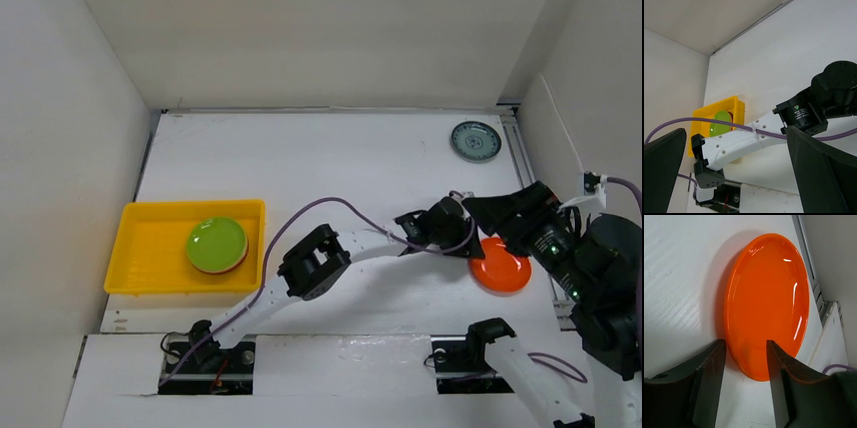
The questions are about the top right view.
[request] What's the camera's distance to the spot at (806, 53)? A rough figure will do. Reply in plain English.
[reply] The camera is 59 cm from the spot at (806, 53).
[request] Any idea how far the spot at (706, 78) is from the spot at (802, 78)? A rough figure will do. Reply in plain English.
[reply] Estimated: 70 cm.
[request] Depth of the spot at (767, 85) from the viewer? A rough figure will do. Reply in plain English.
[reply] About 68 cm.
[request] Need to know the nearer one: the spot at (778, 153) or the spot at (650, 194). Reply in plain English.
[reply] The spot at (650, 194) sits closer.
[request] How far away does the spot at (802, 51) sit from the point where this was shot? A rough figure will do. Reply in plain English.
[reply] 60 cm.
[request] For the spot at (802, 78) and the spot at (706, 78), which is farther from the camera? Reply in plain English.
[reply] The spot at (706, 78), it's more distant.
